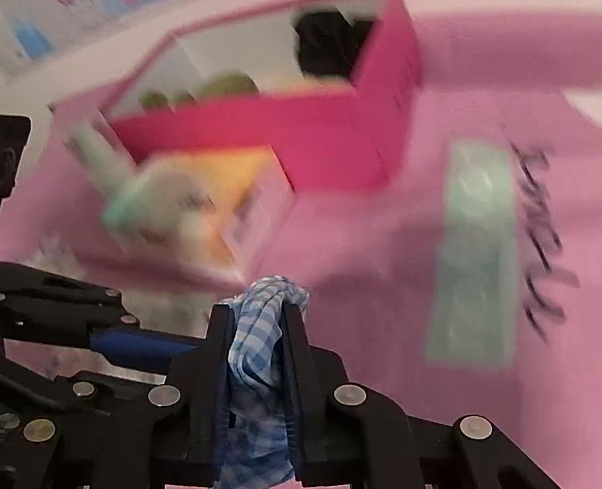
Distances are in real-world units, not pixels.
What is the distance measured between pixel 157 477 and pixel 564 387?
0.188m

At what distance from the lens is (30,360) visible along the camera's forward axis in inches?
11.61

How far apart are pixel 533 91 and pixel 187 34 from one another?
0.389 metres

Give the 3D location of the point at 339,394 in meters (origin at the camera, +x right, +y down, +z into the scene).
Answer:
(0.009, 0.032, 0.083)

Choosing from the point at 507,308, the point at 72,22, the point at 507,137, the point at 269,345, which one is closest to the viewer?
the point at 269,345

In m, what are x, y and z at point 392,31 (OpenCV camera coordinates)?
(0.075, -0.163, 0.282)

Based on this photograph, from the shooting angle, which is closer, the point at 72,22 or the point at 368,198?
the point at 368,198

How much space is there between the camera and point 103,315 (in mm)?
156

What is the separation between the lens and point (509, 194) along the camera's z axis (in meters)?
0.248

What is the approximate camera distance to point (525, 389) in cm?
17.3

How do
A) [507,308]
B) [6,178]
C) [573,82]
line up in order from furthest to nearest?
[573,82], [507,308], [6,178]

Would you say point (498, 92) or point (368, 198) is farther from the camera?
point (498, 92)

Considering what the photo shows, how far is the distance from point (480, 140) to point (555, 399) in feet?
0.680

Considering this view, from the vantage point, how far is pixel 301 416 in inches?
3.09

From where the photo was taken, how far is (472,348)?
198 mm

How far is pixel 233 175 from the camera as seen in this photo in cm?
27.9

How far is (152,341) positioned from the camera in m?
0.151

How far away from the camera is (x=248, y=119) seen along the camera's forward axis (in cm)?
27.5

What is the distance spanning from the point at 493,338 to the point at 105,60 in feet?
2.164

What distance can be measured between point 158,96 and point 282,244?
22.7cm

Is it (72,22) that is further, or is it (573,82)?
(72,22)

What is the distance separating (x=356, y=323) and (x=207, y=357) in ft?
0.498

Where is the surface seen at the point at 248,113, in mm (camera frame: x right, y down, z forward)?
(-35, -90, 269)
